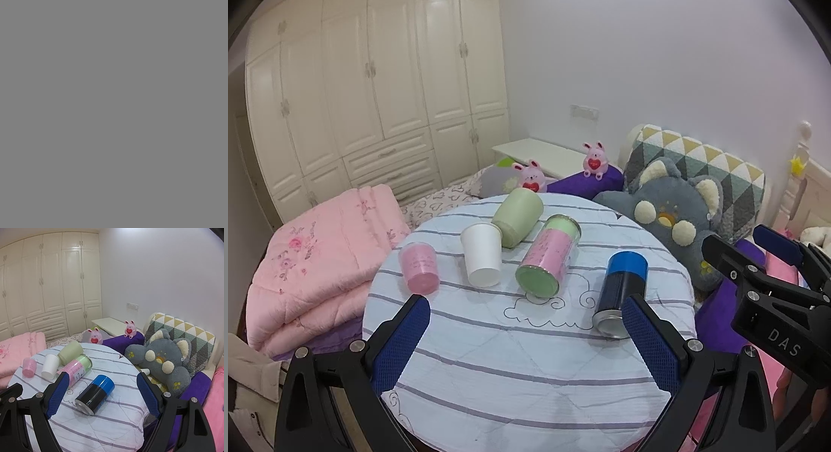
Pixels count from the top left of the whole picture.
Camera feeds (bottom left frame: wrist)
Please determine whether the surface at <140, 426> is closer to the camera than the patterned pillow at <183, 331>. Yes or no? yes
How far is the grey plush toy at <161, 364> to the patterned pillow at <183, 331> (inches)? approx. 13.4 in
Need to know the nearer one: the surface at <166, 349> or the surface at <78, 406>. the surface at <78, 406>
